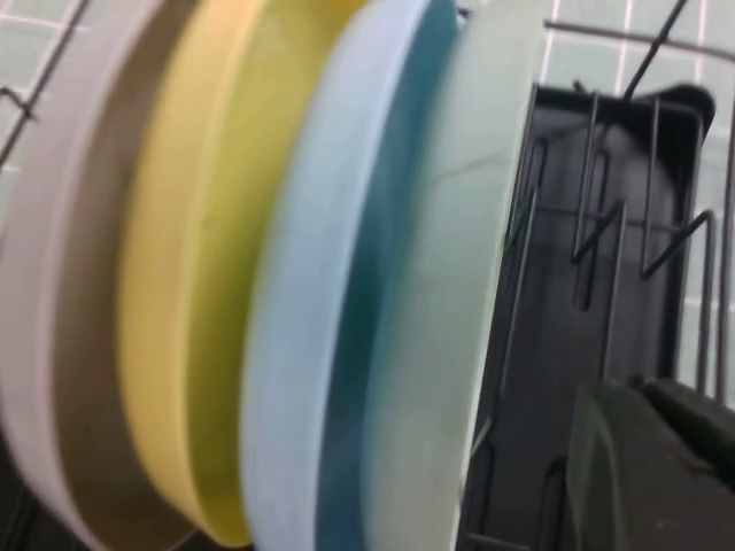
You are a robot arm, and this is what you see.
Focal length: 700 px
Q1. Tell me the distance between the camera and the surface at (681, 520).
A1. 7.1 centimeters

Q2. What distance is the surface at (672, 478) from the camera at?
A2. 8.1 centimeters

Q3. Next, the distance between the surface at (667, 256) and the surface at (663, 480).
A3. 23.1 centimeters

Q4. How do the surface at (681, 470) and the surface at (667, 256) compare, which is closer to the camera?
A4. The surface at (681, 470)

Q5. How far do you reckon the surface at (681, 520) is from the surface at (672, 478)?
A5. 1.1 centimeters

Q6. What is the depth value of the surface at (563, 451)?
A6. 26.5 centimeters

Q7. State how much farther from the camera the surface at (637, 137) is than the surface at (663, 480).
A7. 22.8 centimeters

